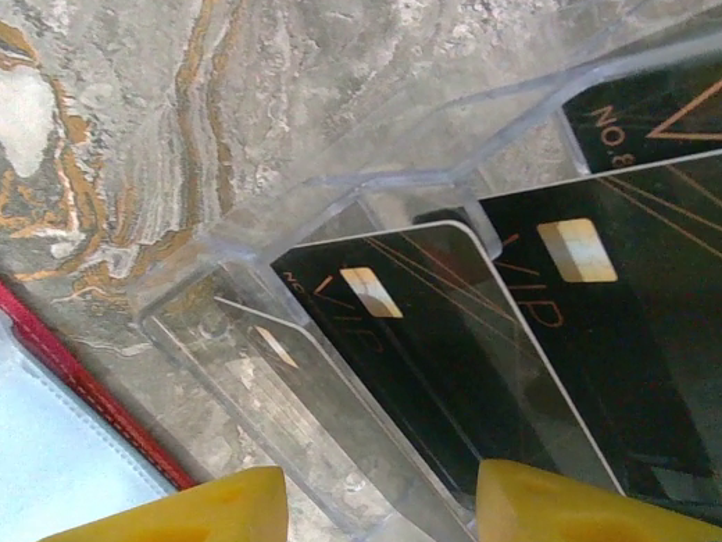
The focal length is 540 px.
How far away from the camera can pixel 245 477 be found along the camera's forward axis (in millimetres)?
85

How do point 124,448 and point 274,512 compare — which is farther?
point 124,448

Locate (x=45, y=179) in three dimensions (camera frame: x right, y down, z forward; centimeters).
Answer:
(-6.7, -1.9, 11.6)

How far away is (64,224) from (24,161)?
0.048 ft

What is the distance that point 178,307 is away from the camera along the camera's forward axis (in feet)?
0.43

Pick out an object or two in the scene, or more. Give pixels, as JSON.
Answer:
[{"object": "credit cards", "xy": [486, 352]}, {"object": "clear rack", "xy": [347, 199]}]

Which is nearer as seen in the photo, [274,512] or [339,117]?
[274,512]

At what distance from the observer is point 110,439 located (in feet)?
0.41

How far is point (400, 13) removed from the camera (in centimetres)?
13.0

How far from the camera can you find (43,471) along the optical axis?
12.3 centimetres

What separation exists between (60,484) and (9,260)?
52 mm

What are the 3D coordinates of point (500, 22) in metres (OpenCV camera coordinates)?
(0.036, -0.063, 0.138)

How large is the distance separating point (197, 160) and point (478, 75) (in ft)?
0.24

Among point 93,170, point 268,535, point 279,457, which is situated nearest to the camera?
point 268,535

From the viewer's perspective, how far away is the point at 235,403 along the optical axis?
14.0 cm

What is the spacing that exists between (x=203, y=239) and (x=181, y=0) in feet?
0.17

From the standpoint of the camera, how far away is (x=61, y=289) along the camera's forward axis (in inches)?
4.80

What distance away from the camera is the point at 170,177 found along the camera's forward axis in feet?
0.41
